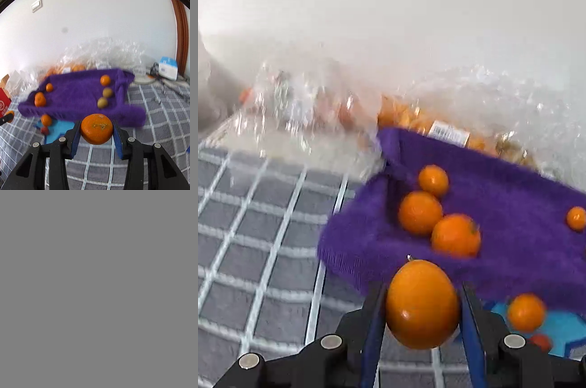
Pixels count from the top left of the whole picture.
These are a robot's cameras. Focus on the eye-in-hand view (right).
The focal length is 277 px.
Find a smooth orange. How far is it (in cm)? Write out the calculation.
Position in the image: (423, 303)
Opposite edges: (385, 304), (459, 304)
Size in the image = 459 - 385 = 74 px
True size: about 2.9 cm
Distance = focal length * true size / size in the image = 277 * 2.9 / 74 = 10.9 cm
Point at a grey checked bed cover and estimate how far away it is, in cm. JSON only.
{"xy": [215, 248], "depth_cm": 16.7}
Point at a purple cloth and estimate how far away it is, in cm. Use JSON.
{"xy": [515, 194], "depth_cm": 36.8}
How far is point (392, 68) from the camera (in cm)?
42.0
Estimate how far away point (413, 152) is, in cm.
33.3
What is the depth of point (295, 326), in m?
0.153
